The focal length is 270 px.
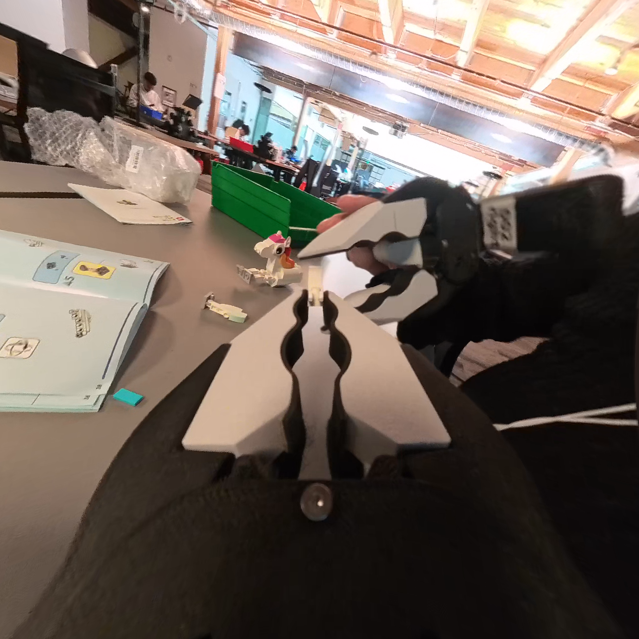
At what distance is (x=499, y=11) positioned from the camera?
11.748 ft

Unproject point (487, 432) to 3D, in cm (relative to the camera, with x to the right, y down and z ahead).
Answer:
(4.2, 2.8, 6.7)

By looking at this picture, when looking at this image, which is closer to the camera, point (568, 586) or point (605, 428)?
point (568, 586)

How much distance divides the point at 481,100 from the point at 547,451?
248.20 inches

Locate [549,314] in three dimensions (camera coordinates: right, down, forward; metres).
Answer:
(0.264, -0.006, 0.307)

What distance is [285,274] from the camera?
1.333 ft

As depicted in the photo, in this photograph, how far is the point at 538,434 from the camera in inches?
6.73

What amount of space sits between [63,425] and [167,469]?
0.16m

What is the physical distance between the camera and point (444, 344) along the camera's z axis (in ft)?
2.89

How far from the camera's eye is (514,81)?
458.1 cm

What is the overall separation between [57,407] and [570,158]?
7.03 metres

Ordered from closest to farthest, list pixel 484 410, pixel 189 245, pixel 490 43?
pixel 484 410, pixel 189 245, pixel 490 43

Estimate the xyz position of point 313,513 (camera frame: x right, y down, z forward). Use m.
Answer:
(-0.001, 0.037, 0.051)

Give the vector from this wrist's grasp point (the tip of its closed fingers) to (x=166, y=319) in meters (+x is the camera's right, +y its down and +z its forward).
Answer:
(-0.155, 0.016, 0.119)

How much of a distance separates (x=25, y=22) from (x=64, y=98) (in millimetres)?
5937

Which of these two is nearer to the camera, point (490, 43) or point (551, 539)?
point (551, 539)

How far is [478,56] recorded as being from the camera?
4.59 meters

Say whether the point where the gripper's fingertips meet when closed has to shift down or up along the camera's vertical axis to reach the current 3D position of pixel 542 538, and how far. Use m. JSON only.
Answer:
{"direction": "down", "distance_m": 0.055}

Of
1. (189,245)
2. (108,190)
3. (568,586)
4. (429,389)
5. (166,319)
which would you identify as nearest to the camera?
(568,586)

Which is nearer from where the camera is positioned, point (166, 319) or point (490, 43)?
point (166, 319)

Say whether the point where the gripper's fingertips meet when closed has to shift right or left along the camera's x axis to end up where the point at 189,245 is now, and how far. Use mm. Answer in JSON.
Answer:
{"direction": "left", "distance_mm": 216}

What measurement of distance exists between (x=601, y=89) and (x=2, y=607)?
7129 mm

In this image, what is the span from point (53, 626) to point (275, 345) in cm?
7.0

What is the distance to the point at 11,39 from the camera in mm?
1591

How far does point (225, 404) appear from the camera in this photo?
0.07 m

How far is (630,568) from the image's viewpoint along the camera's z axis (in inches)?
4.53

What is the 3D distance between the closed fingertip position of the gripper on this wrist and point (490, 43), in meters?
6.57
